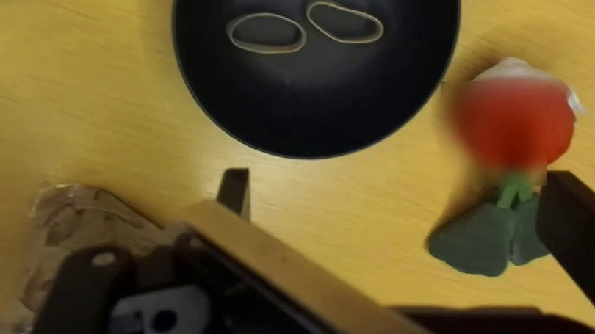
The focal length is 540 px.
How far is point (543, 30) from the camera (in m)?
0.41
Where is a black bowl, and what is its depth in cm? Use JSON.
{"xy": [322, 101], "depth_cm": 38.2}
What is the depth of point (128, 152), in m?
0.40
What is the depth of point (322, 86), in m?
0.39
